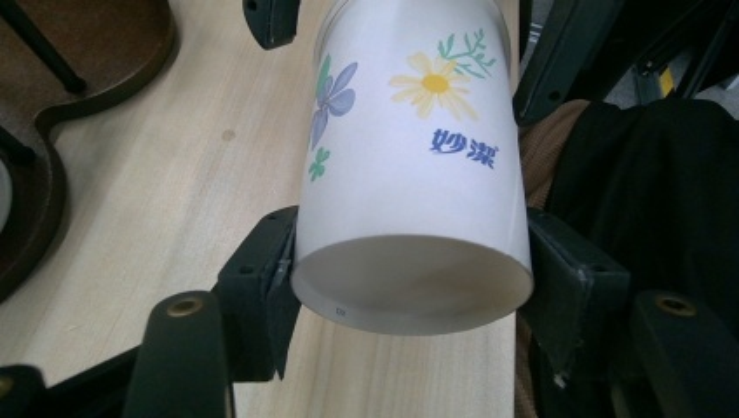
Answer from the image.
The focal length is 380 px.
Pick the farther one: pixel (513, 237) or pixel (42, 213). pixel (42, 213)
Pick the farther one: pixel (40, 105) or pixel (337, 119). pixel (40, 105)
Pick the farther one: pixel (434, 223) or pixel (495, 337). pixel (495, 337)
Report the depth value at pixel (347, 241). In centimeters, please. 6.2
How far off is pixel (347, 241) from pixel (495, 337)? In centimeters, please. 13.4
